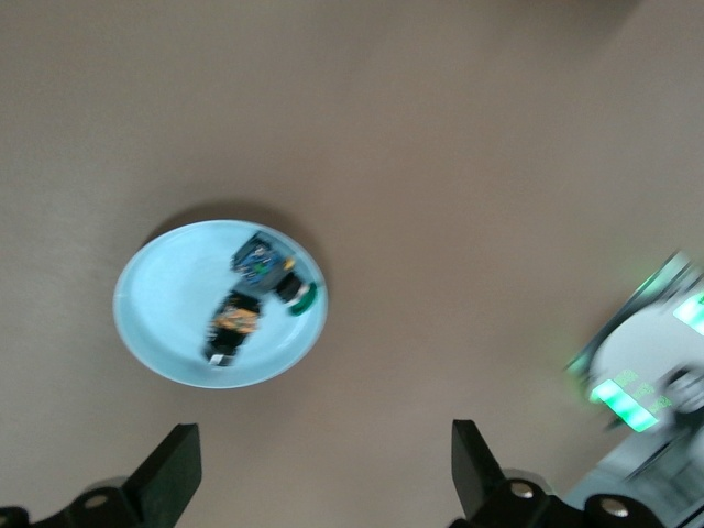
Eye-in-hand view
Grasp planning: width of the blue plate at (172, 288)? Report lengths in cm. 18.7 centimetres
